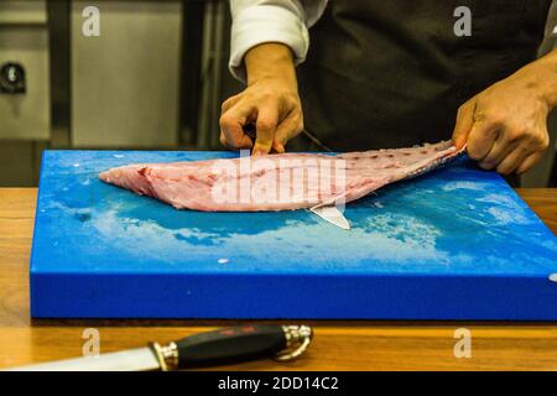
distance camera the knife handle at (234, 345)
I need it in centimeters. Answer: about 111.1 cm
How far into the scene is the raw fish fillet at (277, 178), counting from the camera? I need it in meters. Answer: about 1.345 m
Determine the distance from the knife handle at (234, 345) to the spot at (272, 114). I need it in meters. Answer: about 0.388 m
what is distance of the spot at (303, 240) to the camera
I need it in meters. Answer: about 1.232 m
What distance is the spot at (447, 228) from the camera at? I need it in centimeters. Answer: about 128.6 cm
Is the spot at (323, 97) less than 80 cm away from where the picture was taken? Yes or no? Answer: no
